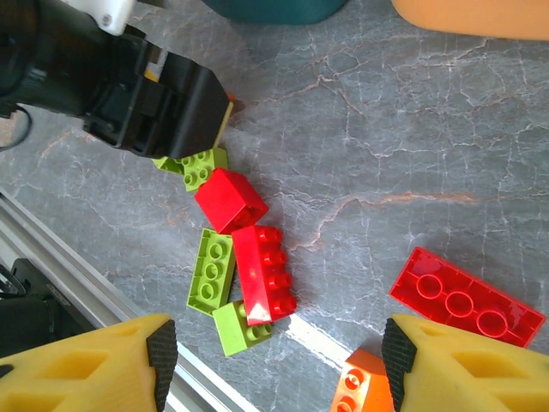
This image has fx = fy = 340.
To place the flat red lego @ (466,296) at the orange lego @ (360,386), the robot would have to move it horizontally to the left in the image.
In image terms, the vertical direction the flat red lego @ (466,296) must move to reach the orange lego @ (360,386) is down.
